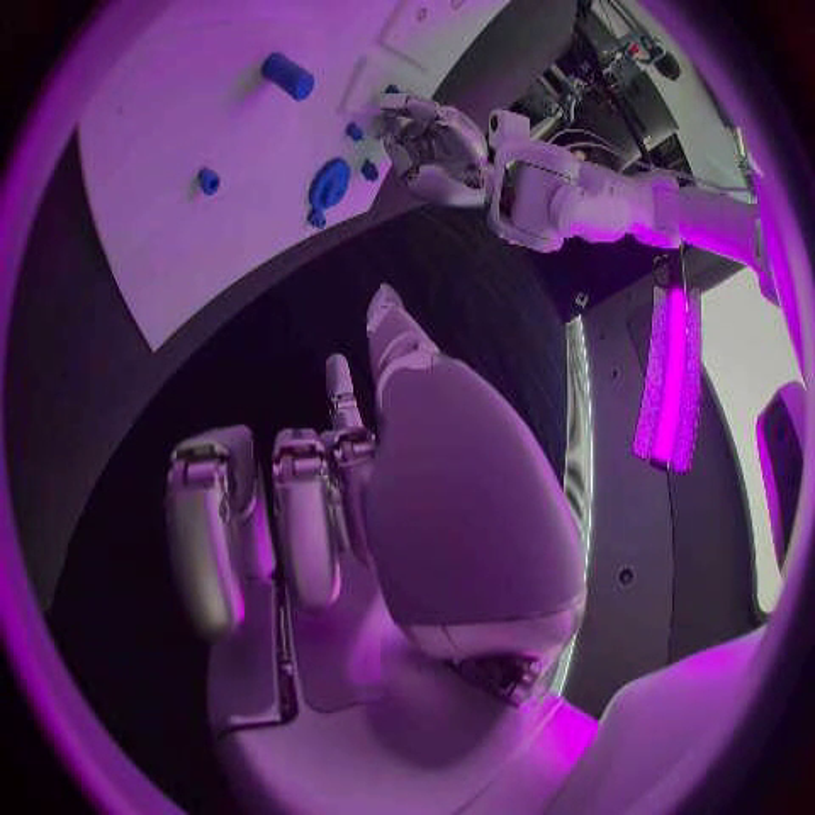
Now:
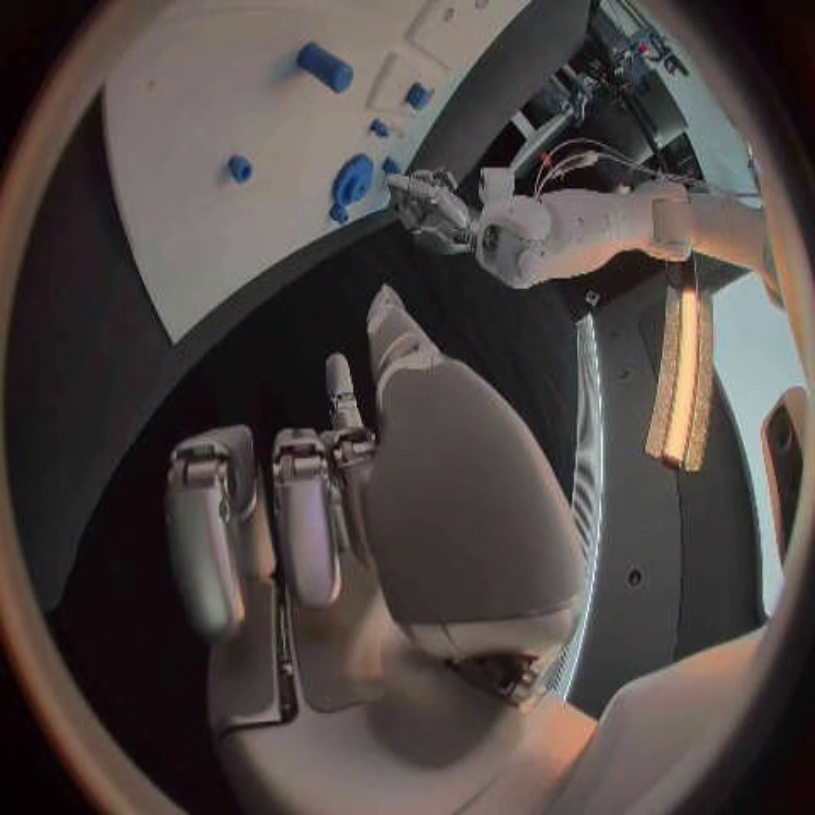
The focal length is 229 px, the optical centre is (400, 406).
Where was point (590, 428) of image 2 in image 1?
[578, 430]
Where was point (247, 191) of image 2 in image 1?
[217, 201]
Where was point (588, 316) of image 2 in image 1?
[577, 318]
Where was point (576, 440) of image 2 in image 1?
[566, 442]
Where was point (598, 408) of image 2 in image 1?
[587, 409]
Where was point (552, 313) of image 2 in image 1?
[541, 316]
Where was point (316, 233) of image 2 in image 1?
[295, 237]
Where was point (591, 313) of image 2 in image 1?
[580, 315]
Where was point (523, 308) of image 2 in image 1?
[513, 311]
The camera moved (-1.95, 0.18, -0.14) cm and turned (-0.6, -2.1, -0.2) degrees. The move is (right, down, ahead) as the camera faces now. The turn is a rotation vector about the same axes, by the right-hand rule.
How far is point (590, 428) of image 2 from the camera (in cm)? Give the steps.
Same point in image 1: (578, 430)
Lens distortion: too large to triangulate
Estimated depth ≈ 138.1 cm
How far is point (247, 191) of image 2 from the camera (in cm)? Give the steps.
Same point in image 1: (217, 201)
Lens distortion: too large to triangulate
Estimated depth ≈ 12.3 cm
